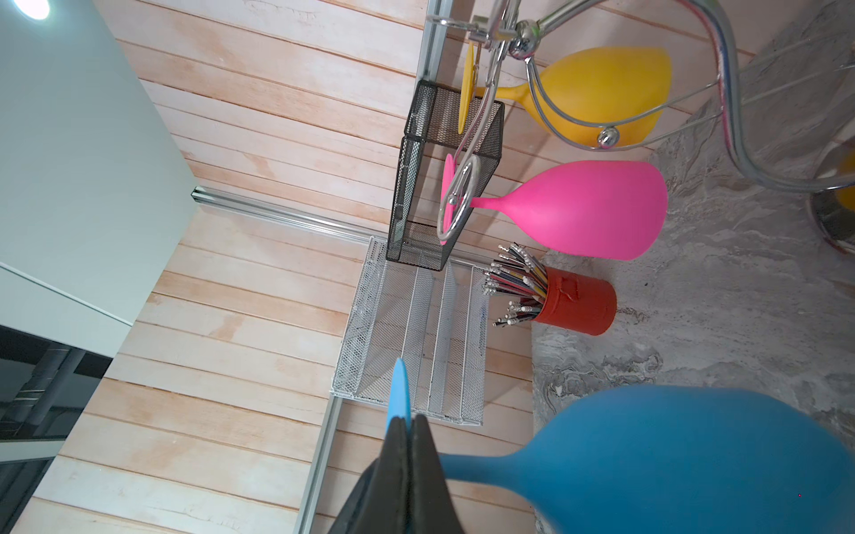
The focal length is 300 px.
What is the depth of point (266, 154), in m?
0.690
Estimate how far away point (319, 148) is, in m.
0.647
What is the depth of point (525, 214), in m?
0.260
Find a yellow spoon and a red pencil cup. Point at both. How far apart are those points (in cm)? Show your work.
Yellow spoon: at (604, 84), depth ≈ 25.4 cm
Red pencil cup: at (580, 306), depth ≈ 47.1 cm
Gap in the image plane ≈ 23.4 cm
Depth gap = 47.1 - 25.4 = 21.7 cm
Straight-line distance = √(gap in the image plane² + depth gap²) = √(23.4² + 21.7²) = 31.9 cm
